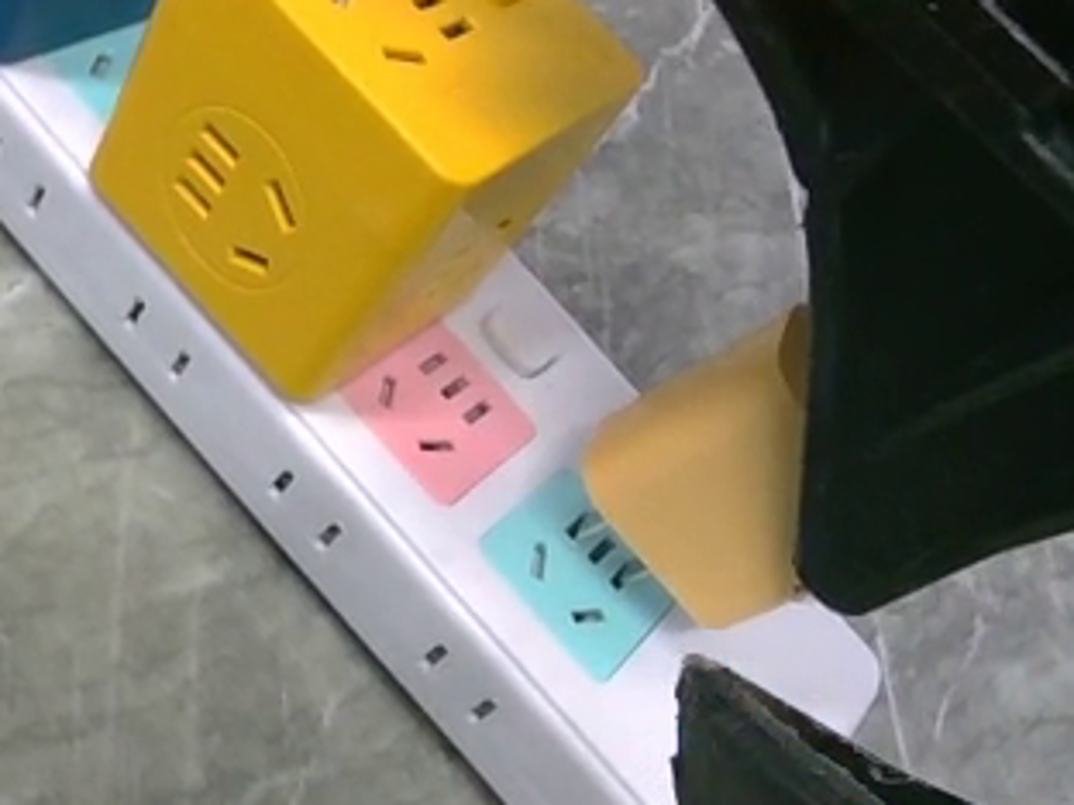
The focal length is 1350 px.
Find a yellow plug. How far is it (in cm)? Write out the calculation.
Position in the image: (693, 469)
Endpoints: (682, 376), (797, 584)
Apparent span = √((797 − 682)² + (584 − 376)²) = 238 px
Real span ≈ 3.9 cm
Distance = focal length × real span ÷ apparent span = 1350 × 3.9 ÷ 238 = 22.1 cm
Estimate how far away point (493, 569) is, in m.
0.24
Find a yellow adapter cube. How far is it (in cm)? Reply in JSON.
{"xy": [363, 91], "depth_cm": 19.2}
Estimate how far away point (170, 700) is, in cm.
24.1
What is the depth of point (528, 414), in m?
0.26
